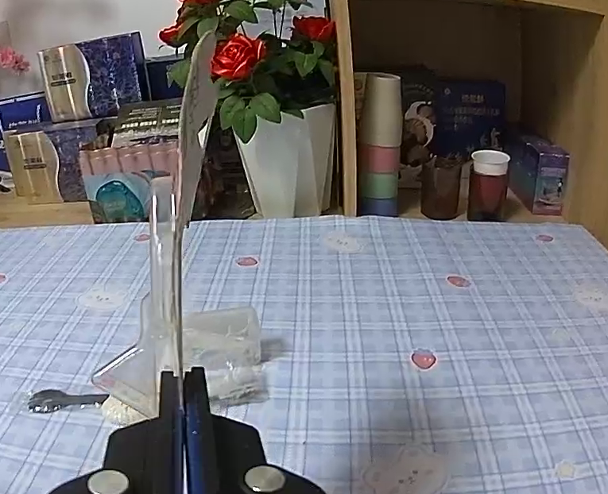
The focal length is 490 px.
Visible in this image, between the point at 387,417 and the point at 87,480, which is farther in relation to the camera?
the point at 387,417

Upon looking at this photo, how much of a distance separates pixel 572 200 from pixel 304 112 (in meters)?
0.506

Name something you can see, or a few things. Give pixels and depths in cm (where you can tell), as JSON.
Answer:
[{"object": "spoon", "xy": [58, 399], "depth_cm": 39.0}, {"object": "clear blister card", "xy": [177, 234]}, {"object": "clear plastic bag", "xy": [225, 345]}]

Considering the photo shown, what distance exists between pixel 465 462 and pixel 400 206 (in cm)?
57.2

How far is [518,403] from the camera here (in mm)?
395

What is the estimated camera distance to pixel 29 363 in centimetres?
43.4

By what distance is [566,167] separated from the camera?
78.8 cm

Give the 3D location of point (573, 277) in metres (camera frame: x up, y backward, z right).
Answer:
(-0.036, -0.588, 0.368)

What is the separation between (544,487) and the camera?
1.026ft

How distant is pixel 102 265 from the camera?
2.062ft

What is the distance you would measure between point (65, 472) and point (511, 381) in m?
0.396

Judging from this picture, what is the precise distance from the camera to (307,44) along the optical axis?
68.6 centimetres

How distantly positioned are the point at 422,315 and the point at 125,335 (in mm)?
320

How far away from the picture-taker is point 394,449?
35.6cm

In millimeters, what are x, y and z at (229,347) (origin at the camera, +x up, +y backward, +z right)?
(-90, -429, -65)

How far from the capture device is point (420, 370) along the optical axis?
1.450 ft

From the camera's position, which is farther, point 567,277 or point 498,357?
point 567,277

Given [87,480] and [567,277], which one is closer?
[87,480]
